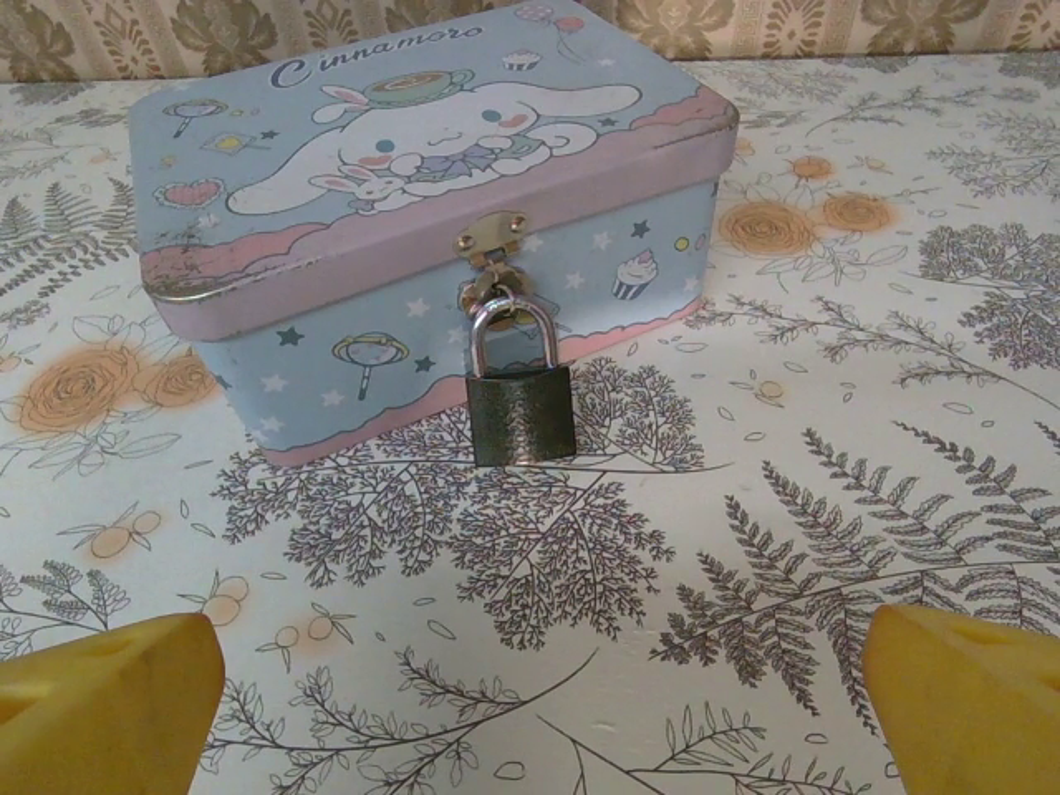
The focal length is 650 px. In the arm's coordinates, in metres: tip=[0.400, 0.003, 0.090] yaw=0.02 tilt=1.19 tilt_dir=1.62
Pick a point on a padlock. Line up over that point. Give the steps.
Padlock: at (520, 409)
Spot straight below the gripper: (562, 772)
Gap right in the image ≈ -0.008 m
Gap up in the image ≈ 0.093 m
Image right, in the arm's axes = (cos(yaw), sin(yaw)) = (cos(0.02), sin(0.02)) = (1.000, 0.020)
Image up, in the arm's axes = (-sin(yaw), cos(yaw)) = (-0.020, 1.000)
Move = gap right × image right + gap up × image up = -0.008 × (1.000, 0.020) + 0.093 × (-0.020, 1.000) = (-0.010, 0.093) m
Target = tip + move = (0.400, 0.003) + (-0.010, 0.093) = (0.390, 0.096) m
Distance to move = √((-0.010)² + 0.093²) = 0.094 m
Lined up to begin with (within 0.02 m)? 0.094 ≥ 0.02, so no
